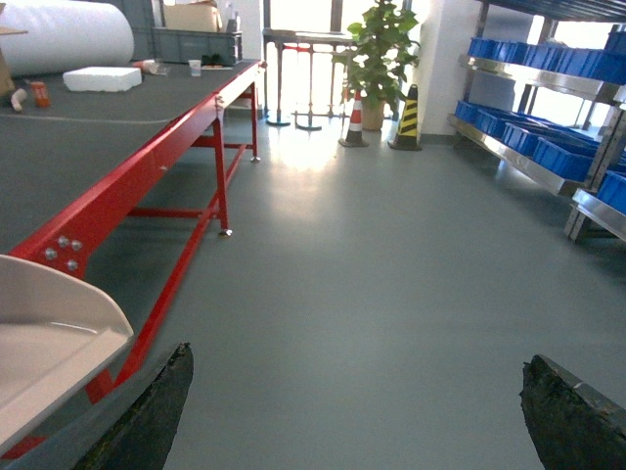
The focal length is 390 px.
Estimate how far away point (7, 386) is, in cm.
24.6
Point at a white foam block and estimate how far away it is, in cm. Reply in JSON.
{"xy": [101, 78], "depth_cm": 170.2}
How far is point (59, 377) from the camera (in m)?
0.245
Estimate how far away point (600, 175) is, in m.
2.226
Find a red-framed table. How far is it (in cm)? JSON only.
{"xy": [147, 166], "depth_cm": 104.7}
